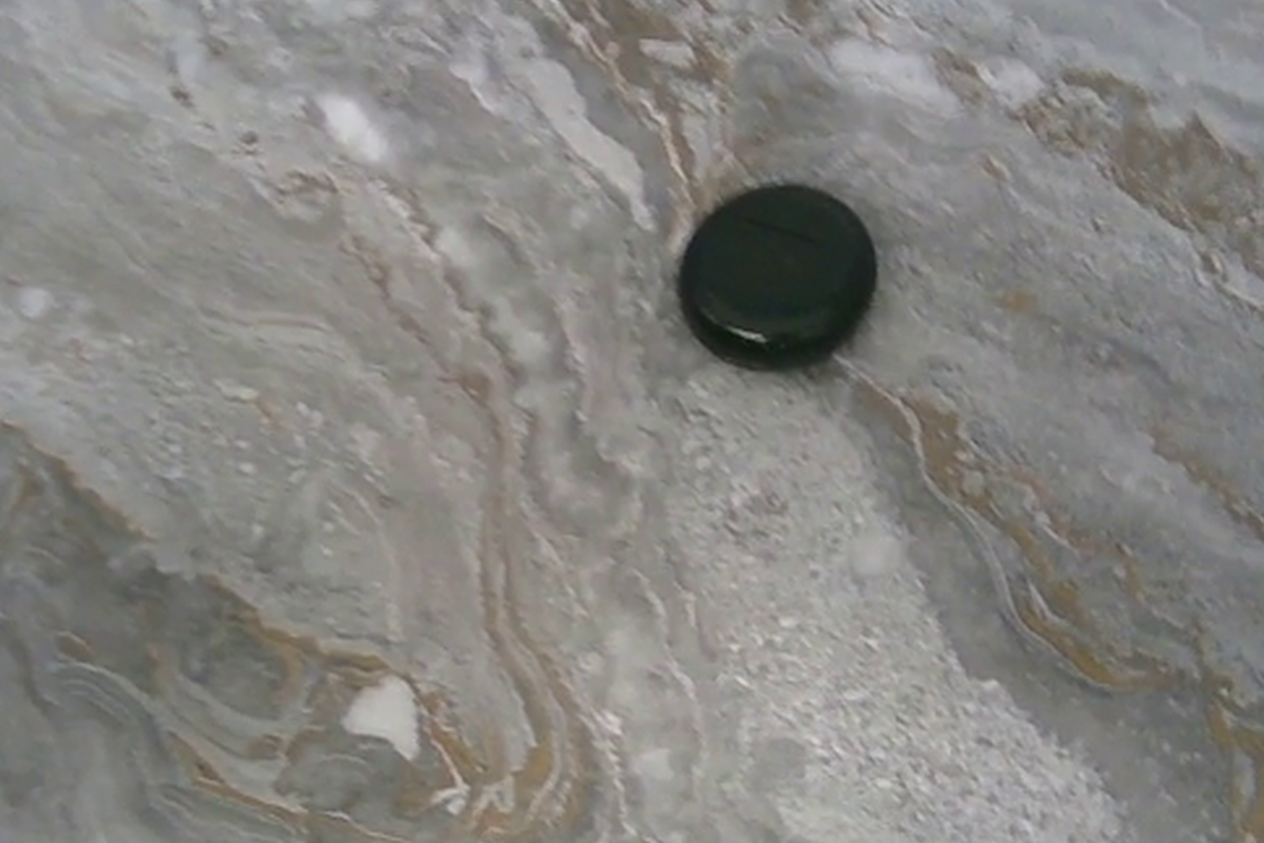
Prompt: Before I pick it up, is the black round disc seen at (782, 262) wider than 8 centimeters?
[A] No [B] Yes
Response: A

